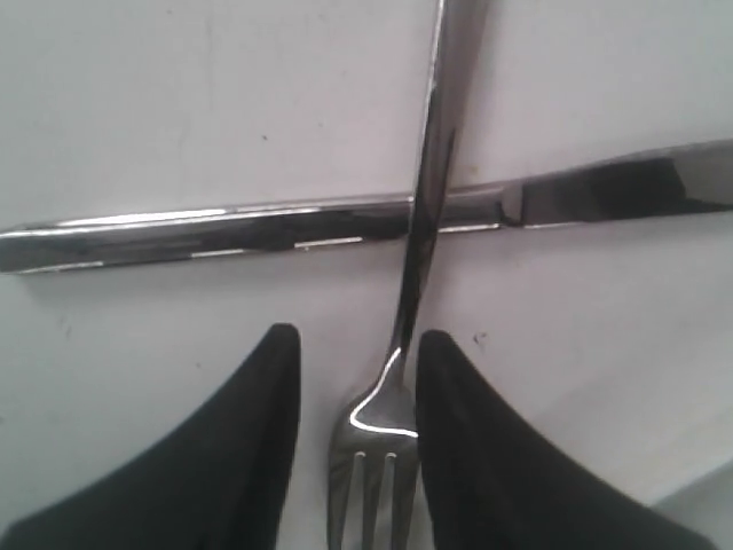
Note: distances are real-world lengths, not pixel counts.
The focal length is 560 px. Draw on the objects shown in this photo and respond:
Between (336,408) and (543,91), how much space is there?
9.6cm

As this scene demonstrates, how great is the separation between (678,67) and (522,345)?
0.262ft

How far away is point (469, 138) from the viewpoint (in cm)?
13.7

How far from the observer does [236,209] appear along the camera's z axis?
0.135 meters

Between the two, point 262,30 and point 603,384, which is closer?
point 262,30

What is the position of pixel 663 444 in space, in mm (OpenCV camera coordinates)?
(87, 57, 166)

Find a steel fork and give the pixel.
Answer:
[378,460]

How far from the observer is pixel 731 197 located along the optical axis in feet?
0.485

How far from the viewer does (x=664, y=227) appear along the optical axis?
15.1 cm

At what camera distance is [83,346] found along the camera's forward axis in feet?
0.456

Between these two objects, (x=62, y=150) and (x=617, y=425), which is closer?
(x=62, y=150)

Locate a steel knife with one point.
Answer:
(229, 229)

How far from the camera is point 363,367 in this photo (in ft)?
0.488

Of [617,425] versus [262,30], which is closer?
[262,30]

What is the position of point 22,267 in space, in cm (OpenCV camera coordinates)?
(-7.9, 0.4, 13.2)

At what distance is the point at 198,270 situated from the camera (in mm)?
138

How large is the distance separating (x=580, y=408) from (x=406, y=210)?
7.7 centimetres

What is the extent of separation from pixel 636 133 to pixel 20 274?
153 mm

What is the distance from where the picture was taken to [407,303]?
0.146m
